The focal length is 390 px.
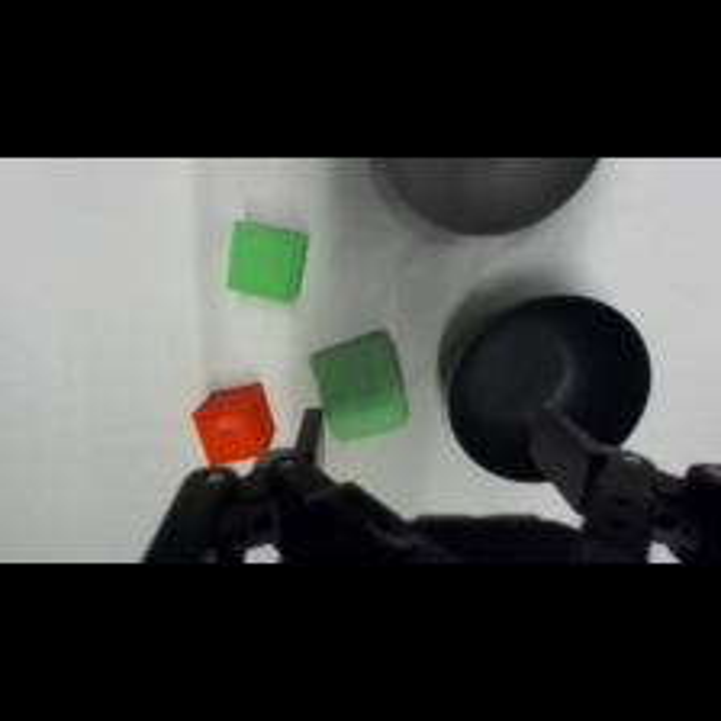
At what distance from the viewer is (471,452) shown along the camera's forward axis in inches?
14.07

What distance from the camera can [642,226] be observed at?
0.36 meters

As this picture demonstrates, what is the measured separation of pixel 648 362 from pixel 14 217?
572 mm

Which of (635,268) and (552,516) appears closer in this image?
(635,268)

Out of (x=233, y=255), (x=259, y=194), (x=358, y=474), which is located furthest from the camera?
(x=358, y=474)

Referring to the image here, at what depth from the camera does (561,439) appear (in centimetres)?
13.2

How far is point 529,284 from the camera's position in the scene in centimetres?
37.4

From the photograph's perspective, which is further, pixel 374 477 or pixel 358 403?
pixel 374 477

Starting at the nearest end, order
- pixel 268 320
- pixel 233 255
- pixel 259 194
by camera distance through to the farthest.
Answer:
1. pixel 233 255
2. pixel 259 194
3. pixel 268 320

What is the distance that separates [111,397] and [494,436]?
394mm

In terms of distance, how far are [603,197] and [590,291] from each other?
8.4 cm

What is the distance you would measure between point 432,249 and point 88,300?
0.33 m

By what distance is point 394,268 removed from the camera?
1.206 ft

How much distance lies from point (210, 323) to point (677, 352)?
0.47 metres

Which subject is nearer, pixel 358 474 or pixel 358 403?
pixel 358 403

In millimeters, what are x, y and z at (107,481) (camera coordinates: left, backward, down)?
(281, -431, 129)

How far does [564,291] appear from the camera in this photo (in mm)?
376

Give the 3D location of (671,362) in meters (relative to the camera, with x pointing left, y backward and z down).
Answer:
(-0.317, -0.399, -0.003)

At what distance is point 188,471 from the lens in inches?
16.86

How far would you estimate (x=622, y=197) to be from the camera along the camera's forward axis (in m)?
0.35

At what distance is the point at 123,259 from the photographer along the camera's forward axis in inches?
14.27

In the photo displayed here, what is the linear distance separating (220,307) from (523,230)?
29.4cm

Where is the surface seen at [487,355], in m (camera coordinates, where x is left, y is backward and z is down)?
(-0.125, -0.388, -0.010)
